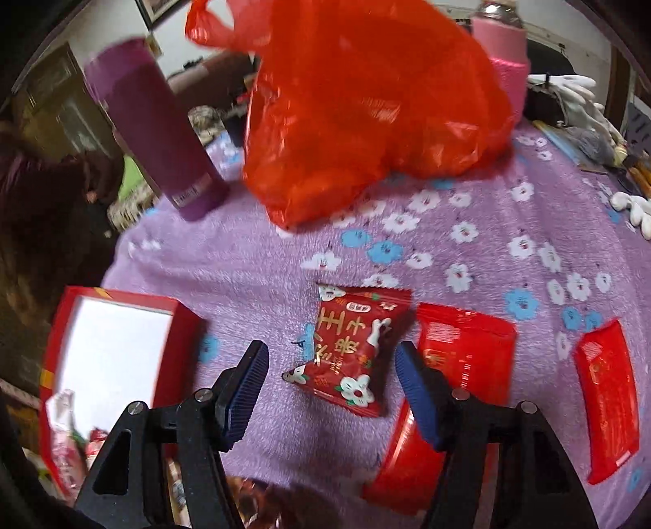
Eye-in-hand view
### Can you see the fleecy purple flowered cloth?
Yes.

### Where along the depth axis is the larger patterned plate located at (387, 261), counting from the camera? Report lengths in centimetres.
This image doesn't seem to have a larger patterned plate in it.

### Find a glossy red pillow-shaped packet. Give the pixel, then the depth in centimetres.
(350, 347), 11.1 centimeters

